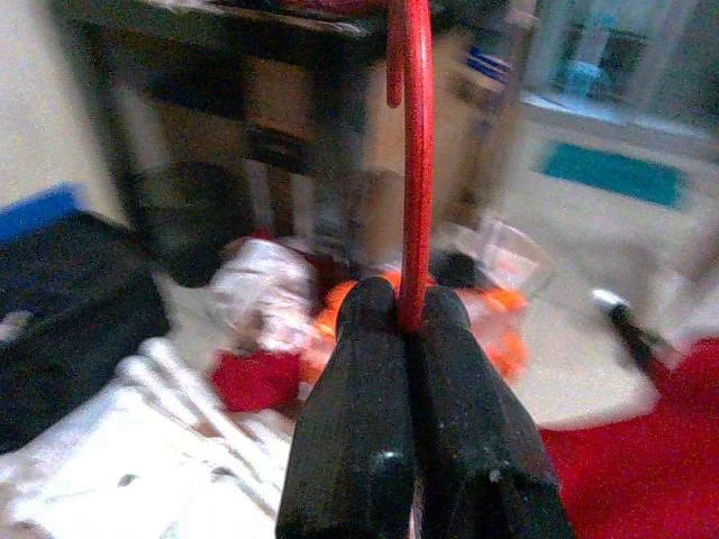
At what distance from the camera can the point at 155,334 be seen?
95.6cm

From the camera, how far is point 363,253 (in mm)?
933

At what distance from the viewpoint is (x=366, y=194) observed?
0.930m

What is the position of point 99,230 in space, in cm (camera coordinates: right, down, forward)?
(-57.8, -8.6, 99.6)

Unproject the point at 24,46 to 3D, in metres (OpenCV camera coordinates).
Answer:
(-0.693, -0.458, 0.931)

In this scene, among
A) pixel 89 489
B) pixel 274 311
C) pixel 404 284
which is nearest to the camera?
pixel 404 284

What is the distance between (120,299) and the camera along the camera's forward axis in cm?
87.7

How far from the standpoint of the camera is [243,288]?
3.199 feet

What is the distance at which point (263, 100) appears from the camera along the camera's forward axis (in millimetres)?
881

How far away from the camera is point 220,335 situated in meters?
1.011

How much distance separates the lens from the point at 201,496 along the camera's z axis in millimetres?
770

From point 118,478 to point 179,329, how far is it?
347 millimetres

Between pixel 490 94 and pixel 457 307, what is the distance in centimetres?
119.6

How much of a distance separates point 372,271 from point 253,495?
1.625ft

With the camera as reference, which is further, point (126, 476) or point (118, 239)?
point (118, 239)

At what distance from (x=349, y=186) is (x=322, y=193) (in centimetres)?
5.4

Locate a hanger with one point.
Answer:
(416, 168)

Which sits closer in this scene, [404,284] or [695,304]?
[404,284]
